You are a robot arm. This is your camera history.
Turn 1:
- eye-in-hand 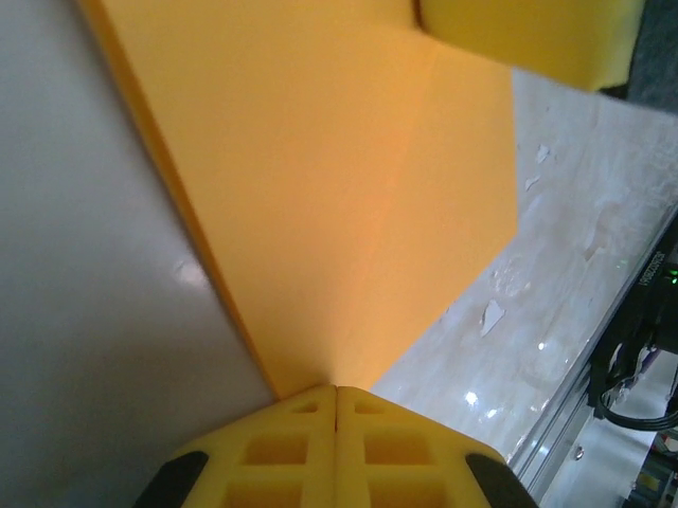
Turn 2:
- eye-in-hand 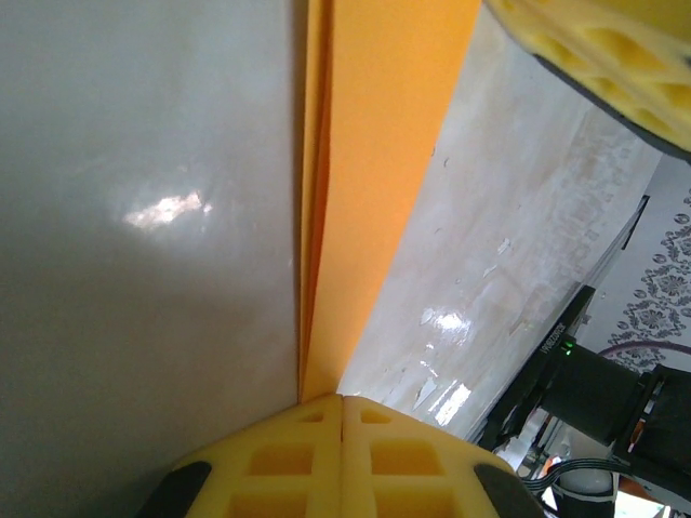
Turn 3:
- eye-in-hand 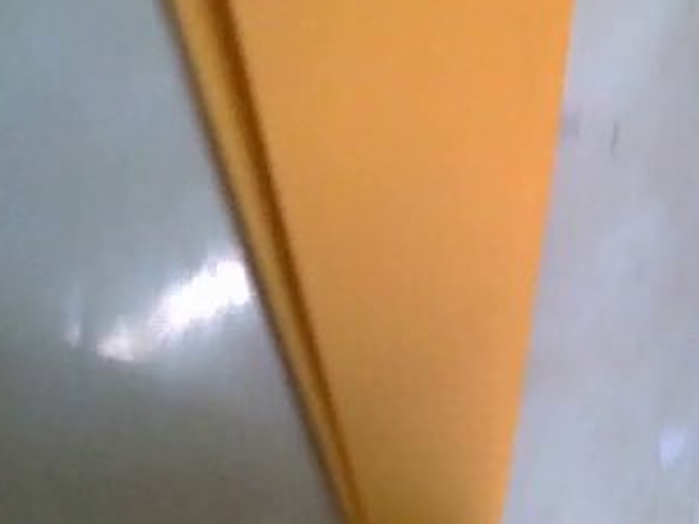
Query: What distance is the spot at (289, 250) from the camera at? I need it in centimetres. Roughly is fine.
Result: 7 cm
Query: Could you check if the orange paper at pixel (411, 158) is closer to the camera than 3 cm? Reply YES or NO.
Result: NO
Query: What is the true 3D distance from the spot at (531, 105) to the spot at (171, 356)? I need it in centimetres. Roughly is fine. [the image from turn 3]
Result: 4 cm
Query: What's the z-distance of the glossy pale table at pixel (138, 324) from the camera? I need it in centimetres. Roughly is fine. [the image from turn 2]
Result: 5 cm
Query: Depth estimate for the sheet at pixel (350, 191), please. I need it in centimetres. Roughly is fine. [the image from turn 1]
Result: 8 cm
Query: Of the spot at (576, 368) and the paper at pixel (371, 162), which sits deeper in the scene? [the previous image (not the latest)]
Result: the spot at (576, 368)
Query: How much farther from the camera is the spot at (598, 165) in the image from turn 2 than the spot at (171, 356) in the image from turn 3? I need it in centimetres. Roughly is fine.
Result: 15 cm
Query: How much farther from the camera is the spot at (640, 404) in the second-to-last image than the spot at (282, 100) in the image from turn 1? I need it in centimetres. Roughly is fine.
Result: 24 cm
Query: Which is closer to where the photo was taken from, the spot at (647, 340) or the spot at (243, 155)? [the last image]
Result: the spot at (243, 155)
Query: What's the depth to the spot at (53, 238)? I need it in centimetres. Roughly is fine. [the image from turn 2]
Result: 4 cm
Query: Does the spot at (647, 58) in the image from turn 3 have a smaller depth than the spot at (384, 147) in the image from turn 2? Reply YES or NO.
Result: NO
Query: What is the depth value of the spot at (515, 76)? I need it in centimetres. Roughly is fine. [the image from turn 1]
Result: 11 cm
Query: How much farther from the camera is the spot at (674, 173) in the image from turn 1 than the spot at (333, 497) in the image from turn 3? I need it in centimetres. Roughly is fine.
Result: 22 cm
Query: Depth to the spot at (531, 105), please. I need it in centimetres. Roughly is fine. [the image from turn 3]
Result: 8 cm
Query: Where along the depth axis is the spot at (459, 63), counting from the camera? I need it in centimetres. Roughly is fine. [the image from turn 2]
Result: 7 cm
